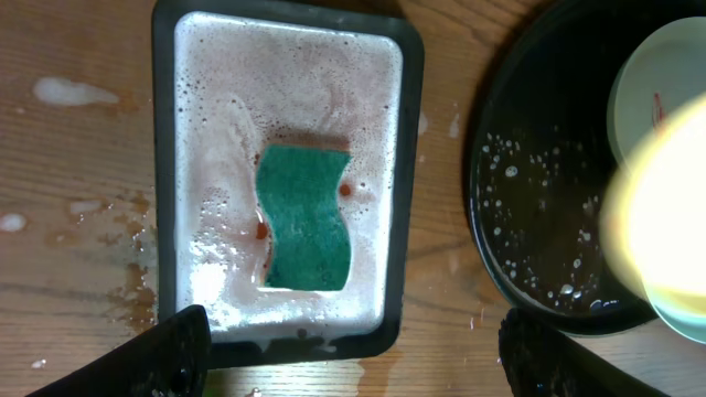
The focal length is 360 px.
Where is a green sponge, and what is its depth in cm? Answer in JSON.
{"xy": [300, 171], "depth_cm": 27.2}
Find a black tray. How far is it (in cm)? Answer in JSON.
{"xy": [290, 351], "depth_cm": 29.9}
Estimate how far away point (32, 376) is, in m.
0.275
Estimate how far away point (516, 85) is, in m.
0.328
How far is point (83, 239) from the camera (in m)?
0.268
